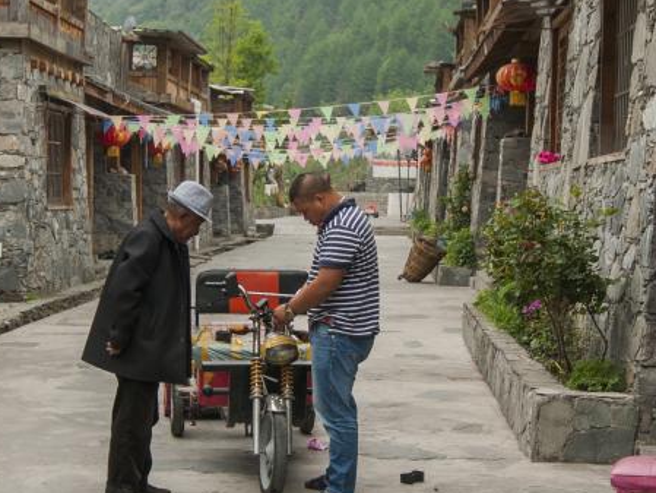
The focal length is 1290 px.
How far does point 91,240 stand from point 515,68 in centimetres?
831

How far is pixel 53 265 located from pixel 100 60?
7656mm

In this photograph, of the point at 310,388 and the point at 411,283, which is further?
the point at 411,283

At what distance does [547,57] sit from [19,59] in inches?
280

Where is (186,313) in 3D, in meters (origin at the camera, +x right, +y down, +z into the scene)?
(-0.73, 0.34, 6.69)

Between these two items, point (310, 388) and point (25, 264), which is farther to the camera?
point (25, 264)

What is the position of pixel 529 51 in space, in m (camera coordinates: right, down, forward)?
(3.03, -2.92, 19.21)

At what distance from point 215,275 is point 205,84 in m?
28.5

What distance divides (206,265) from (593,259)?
16490 mm

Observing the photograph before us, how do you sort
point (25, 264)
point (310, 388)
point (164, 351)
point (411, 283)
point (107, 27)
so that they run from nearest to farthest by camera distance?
point (164, 351) < point (310, 388) < point (25, 264) < point (411, 283) < point (107, 27)

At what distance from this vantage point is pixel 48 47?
718 inches

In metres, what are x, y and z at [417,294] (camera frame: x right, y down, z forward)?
(1.35, 0.73, 19.60)

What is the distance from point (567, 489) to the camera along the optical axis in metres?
7.02

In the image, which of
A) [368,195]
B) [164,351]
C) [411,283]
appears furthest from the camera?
[368,195]

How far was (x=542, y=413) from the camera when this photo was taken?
302 inches

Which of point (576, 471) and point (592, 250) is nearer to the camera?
point (576, 471)

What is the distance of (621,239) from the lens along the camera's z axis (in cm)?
901

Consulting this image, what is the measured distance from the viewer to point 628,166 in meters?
8.92

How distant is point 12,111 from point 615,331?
1090 cm

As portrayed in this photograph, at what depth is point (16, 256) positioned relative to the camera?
1735cm

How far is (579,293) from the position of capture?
8791 mm

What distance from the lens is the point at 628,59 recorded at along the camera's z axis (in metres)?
10.3

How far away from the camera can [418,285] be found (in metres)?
21.3
